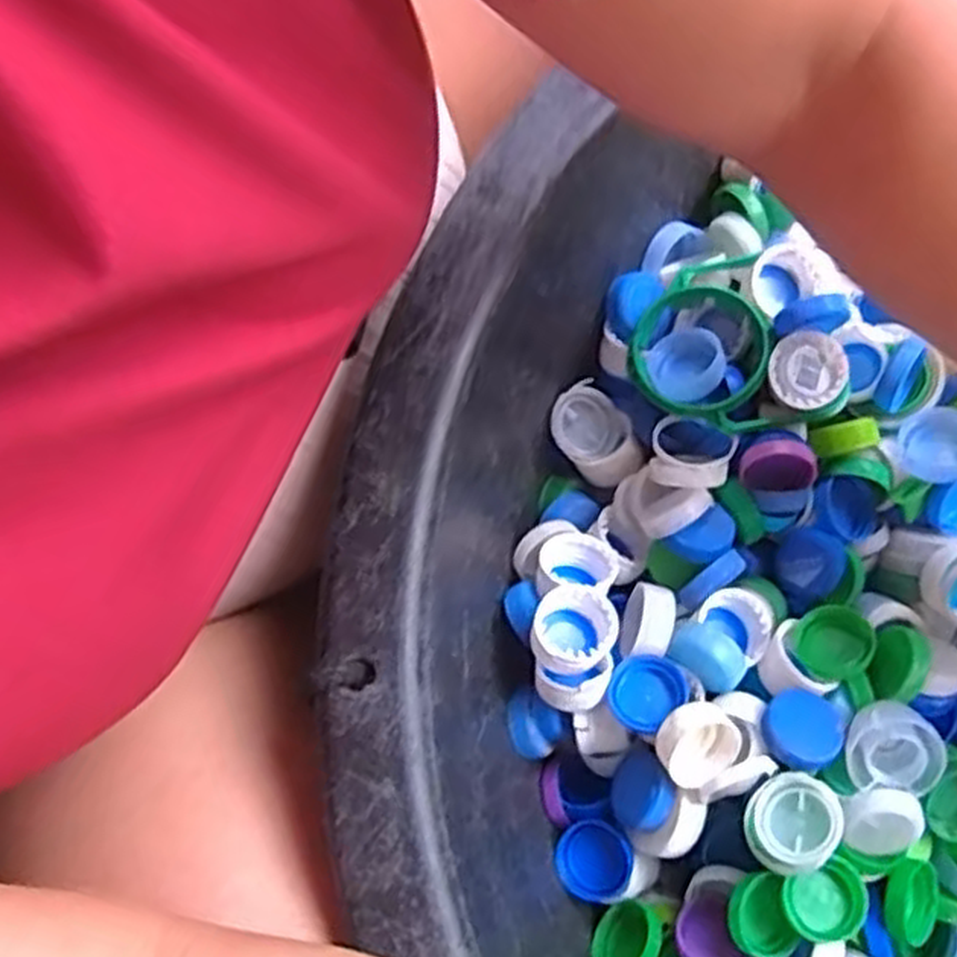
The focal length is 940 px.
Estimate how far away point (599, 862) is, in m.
0.373
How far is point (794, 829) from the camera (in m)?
0.342
